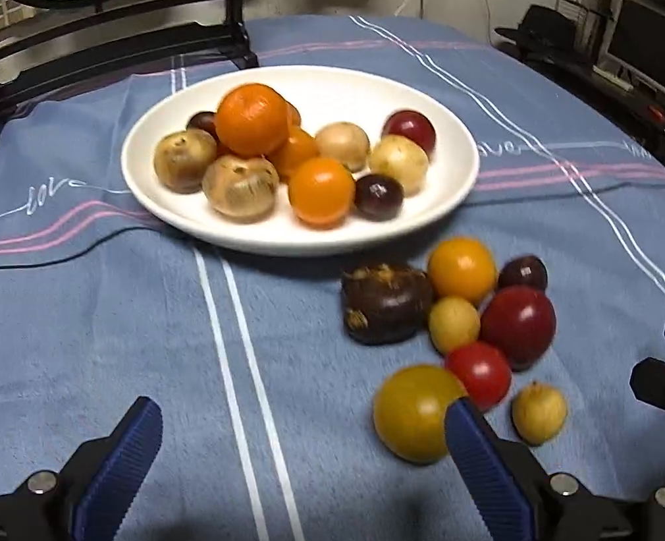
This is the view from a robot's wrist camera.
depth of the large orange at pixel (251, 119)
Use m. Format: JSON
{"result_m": 0.220}
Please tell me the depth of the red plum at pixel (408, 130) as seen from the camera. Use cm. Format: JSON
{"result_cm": 27.2}
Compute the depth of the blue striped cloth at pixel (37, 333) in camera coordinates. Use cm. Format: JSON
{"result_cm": 17.7}
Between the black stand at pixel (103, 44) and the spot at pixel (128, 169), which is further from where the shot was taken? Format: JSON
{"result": "black stand at pixel (103, 44)"}
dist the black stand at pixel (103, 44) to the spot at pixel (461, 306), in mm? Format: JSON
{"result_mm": 500}
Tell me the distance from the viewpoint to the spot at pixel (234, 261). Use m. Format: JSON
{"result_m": 0.215}
